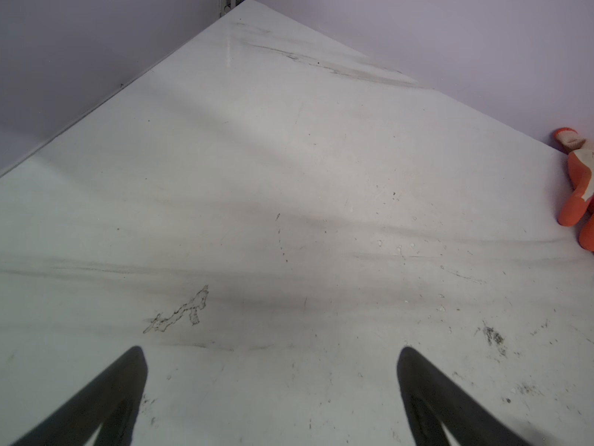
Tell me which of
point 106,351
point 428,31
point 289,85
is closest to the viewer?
point 106,351

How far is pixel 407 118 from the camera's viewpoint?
0.342 metres

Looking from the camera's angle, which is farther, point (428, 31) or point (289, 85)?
point (428, 31)

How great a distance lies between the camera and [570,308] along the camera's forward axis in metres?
0.263

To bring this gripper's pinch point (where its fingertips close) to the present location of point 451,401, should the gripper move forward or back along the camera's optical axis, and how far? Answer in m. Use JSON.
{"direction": "back", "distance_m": 0.021}

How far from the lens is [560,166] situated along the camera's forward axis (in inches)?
14.69

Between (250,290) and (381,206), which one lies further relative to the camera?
(381,206)

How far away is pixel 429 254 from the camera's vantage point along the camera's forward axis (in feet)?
0.817

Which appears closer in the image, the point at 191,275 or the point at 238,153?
the point at 191,275

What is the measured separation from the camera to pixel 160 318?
0.540 feet

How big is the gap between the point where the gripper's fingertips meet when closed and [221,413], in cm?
9.1

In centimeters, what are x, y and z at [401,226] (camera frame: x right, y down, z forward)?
(10.0, 0.3, 25.6)

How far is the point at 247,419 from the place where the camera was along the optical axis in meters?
0.154

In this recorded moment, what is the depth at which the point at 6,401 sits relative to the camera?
0.413ft

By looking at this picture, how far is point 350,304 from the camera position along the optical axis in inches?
8.09

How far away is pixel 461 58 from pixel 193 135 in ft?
1.262

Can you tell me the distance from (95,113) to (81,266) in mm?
147

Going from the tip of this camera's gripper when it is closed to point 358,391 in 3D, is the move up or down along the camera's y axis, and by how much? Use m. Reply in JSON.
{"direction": "down", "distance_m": 0.058}

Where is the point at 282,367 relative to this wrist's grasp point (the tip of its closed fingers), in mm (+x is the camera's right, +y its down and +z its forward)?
(-1, 42, 78)

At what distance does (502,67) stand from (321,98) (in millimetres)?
260

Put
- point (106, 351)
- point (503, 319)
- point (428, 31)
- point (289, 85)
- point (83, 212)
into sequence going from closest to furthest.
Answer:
1. point (106, 351)
2. point (83, 212)
3. point (503, 319)
4. point (289, 85)
5. point (428, 31)

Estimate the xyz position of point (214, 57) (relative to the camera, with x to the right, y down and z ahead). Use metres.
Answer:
(-0.104, -0.193, 0.303)

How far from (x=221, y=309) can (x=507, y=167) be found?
381 mm

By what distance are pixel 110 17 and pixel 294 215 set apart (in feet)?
0.925

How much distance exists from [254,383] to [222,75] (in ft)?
0.983

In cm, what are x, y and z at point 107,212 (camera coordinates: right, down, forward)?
(-15.1, -0.8, 18.6)

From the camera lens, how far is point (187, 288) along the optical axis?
0.178m
